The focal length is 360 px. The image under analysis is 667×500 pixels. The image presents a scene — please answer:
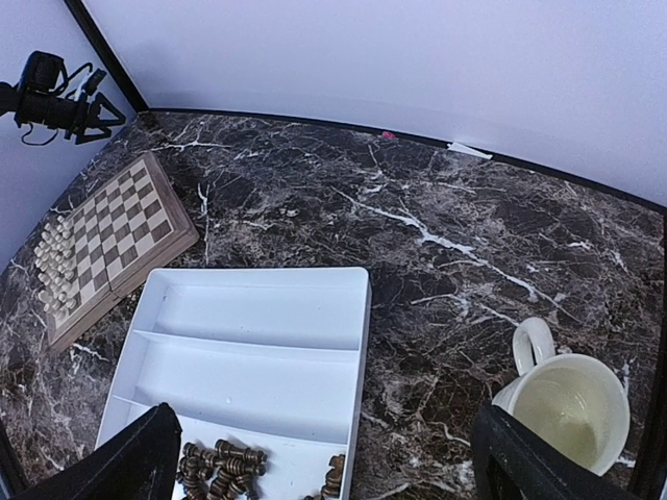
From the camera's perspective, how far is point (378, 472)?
0.843 feet

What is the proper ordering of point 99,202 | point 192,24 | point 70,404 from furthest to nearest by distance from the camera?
point 99,202, point 192,24, point 70,404

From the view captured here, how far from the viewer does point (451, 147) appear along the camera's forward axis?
459 millimetres

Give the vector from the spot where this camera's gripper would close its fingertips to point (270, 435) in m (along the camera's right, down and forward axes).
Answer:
(-0.049, 0.115, 0.198)

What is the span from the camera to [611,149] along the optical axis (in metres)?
0.325

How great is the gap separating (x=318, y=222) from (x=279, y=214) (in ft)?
0.189

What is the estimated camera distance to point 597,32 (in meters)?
0.238

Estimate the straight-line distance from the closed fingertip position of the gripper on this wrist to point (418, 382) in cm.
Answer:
22.6

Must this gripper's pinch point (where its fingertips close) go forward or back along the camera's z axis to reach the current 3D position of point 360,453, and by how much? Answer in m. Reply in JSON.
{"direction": "forward", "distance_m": 0.177}

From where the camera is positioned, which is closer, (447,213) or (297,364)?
(297,364)

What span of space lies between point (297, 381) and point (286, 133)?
1.288 ft

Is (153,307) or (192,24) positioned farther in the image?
(192,24)

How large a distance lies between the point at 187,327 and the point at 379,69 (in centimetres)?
40.9

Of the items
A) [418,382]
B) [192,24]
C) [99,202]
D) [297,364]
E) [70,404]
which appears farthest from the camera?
[99,202]

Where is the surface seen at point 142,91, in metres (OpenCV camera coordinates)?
(-0.485, -0.426, 0.804)

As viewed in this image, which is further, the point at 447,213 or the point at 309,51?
the point at 309,51

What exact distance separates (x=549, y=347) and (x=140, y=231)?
1.681ft

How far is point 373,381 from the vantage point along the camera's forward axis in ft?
1.001

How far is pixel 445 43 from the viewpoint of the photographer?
0.355m

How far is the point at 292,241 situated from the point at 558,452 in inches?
14.96

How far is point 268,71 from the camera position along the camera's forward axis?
0.541 metres

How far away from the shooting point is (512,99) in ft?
1.198

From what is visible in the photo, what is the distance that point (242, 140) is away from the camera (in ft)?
1.902

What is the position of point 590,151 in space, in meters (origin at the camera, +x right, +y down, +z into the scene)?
(0.332, -0.124, 0.348)

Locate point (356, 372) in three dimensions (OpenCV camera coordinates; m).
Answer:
(0.027, 0.101, 0.285)

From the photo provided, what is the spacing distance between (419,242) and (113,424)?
402 millimetres

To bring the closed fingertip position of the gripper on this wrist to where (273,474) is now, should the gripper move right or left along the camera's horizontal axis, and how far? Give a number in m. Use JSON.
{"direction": "left", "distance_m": 0.045}
